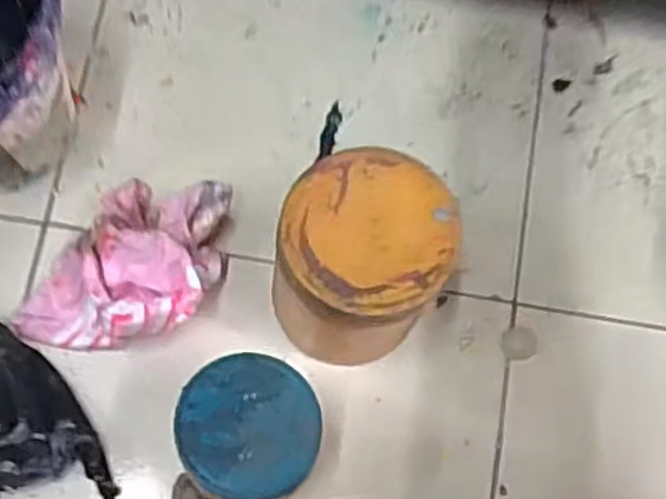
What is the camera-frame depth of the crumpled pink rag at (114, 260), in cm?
48.9
